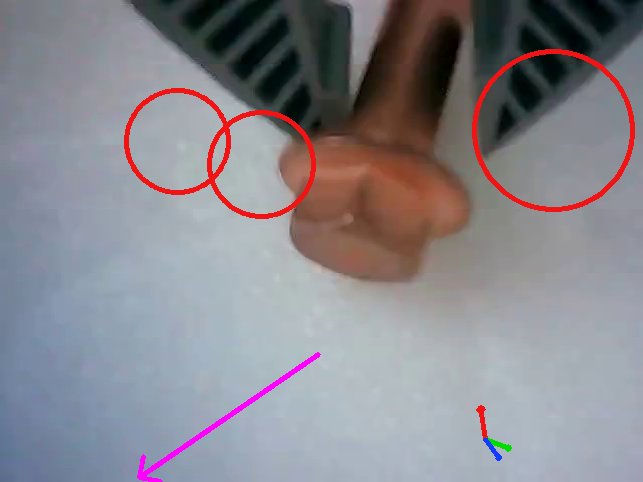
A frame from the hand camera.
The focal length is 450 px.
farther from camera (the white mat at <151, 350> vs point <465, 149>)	The white mat at <151, 350>.
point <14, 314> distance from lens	0.146 meters.
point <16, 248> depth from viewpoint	0.139 meters.
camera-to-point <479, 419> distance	0.137 meters.
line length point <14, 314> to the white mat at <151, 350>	0.046 meters.
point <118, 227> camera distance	0.133 meters.
